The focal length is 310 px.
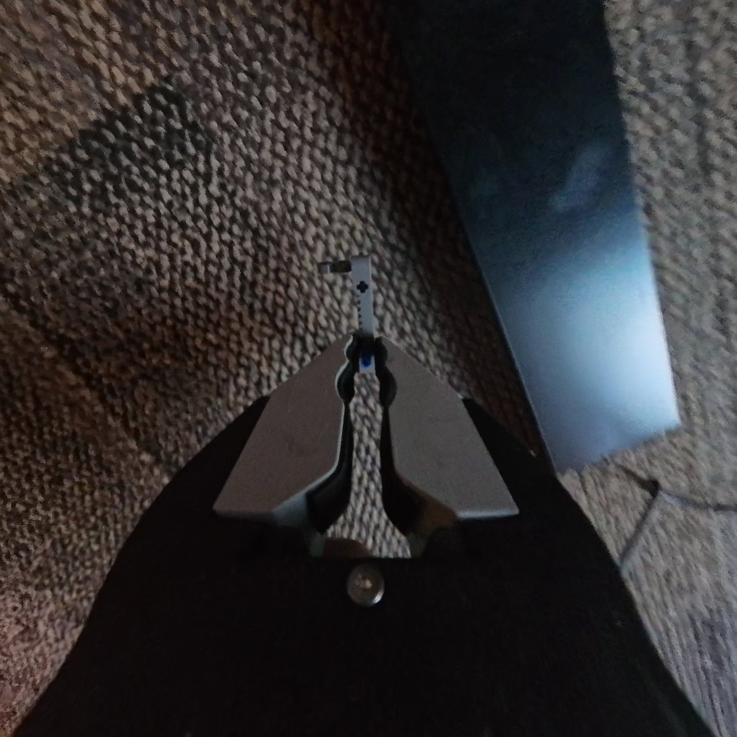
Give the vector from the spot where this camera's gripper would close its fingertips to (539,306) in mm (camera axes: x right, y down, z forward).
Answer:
(85, -16, 1)

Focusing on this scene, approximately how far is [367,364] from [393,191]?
90 mm

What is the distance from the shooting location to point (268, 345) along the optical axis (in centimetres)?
17.8

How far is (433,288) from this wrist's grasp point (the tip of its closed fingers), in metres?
0.051

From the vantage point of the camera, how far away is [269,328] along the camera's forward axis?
17.5 cm

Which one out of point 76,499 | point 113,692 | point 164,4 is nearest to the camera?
point 113,692

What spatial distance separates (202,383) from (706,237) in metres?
0.293

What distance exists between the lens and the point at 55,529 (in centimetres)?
21.3

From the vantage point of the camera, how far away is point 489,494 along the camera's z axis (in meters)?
0.068

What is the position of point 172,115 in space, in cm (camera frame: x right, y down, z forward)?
(-9.0, -11.5, 14.1)

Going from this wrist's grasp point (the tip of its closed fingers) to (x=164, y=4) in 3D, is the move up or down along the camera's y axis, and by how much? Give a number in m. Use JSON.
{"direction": "up", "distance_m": 0.137}

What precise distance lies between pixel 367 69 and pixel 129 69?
10.4 cm

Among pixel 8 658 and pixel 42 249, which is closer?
pixel 42 249

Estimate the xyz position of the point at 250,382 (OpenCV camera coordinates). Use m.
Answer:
(-0.070, 0.009, 0.185)

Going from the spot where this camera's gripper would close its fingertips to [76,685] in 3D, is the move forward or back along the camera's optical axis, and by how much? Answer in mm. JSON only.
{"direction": "back", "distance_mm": 109}

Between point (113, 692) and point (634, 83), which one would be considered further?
point (634, 83)

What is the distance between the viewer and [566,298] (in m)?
0.153

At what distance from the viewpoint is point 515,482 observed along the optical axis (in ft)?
0.230

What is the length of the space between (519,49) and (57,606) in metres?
0.436

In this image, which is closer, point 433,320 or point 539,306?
point 539,306

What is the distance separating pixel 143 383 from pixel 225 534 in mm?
162

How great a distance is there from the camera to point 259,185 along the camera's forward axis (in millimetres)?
152

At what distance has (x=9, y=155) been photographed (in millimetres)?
143

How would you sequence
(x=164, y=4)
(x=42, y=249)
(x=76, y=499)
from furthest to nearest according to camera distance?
(x=76, y=499)
(x=42, y=249)
(x=164, y=4)

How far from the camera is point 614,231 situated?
143 millimetres

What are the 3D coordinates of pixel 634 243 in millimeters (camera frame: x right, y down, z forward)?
(126, -59, 146)

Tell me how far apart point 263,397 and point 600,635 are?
0.291ft
